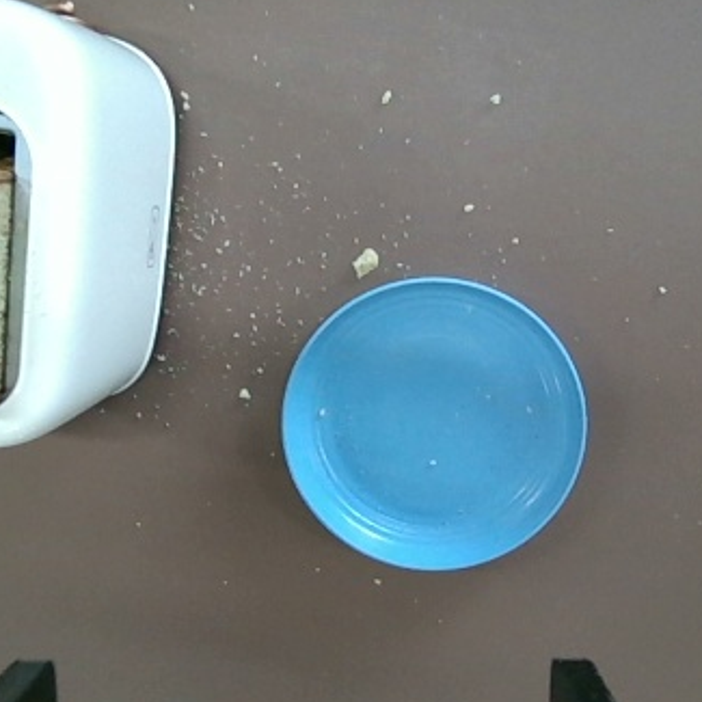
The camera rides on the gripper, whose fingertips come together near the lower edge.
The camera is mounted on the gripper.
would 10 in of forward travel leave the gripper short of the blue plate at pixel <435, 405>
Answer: yes
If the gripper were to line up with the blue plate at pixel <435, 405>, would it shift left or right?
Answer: right
